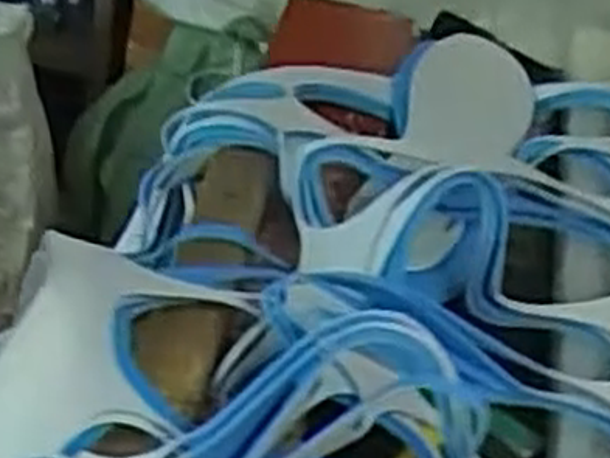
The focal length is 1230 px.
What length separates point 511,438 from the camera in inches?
27.92

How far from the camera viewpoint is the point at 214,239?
0.731 metres

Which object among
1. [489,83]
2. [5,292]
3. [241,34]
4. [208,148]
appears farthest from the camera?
[5,292]

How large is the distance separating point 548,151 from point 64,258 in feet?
1.285

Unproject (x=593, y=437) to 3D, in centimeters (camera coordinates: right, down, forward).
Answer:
(16.0, 11.5, 69.1)

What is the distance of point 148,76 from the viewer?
1.704 m

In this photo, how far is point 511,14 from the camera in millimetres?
1165

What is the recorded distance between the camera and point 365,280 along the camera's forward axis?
0.662 metres

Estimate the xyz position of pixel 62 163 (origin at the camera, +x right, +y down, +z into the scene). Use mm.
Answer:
(-386, -104, 1940)

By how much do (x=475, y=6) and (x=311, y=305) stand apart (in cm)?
62.2

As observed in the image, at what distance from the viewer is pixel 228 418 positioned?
1.869 feet

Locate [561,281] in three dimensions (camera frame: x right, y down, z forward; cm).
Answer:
(17.4, 3.6, 84.8)

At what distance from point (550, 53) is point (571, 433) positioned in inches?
22.94

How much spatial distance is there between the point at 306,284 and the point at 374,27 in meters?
0.459

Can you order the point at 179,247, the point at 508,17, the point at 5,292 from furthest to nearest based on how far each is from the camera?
the point at 5,292 → the point at 508,17 → the point at 179,247

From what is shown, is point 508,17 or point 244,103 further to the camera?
point 508,17

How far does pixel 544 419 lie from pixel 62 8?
48.07 inches

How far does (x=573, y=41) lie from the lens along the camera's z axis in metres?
1.140

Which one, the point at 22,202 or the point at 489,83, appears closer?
the point at 489,83

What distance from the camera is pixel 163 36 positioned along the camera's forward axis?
1705mm

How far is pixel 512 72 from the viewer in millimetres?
954

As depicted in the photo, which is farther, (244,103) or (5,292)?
(5,292)

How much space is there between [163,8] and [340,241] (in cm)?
105.3
